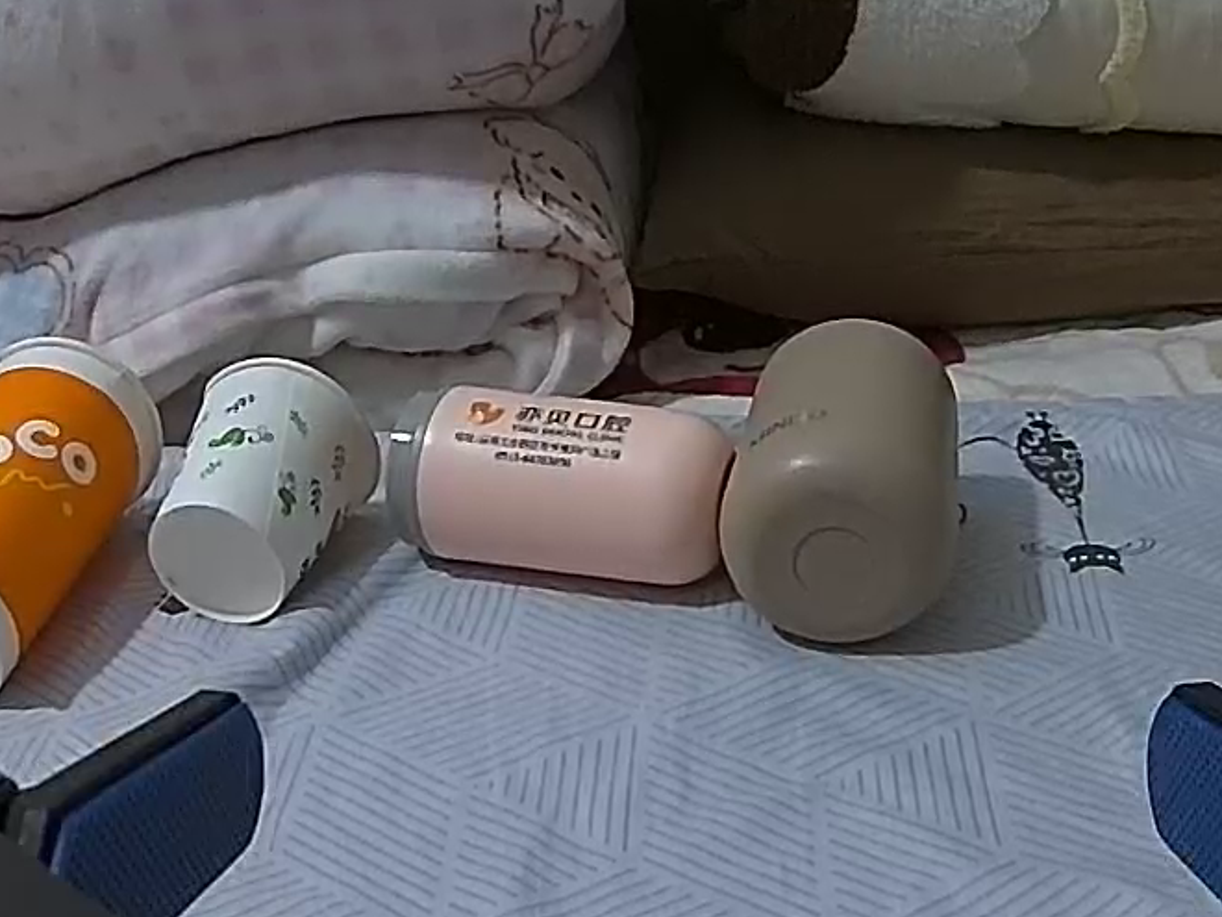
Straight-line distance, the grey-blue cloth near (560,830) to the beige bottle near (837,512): 12.5 cm.
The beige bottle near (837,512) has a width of 6.9 cm.
